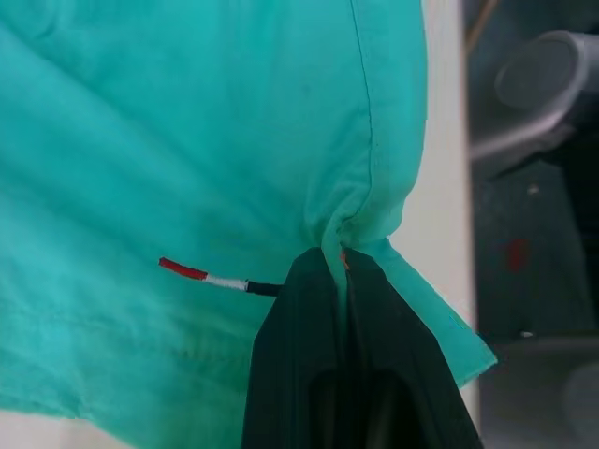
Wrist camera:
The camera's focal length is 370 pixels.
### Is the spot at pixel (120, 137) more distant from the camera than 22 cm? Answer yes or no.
no

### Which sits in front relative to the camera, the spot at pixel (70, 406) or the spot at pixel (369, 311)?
The spot at pixel (369, 311) is closer to the camera.

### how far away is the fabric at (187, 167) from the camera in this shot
Its depth is about 11.0 cm.

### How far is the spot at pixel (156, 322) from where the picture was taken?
Around 9.4 cm.

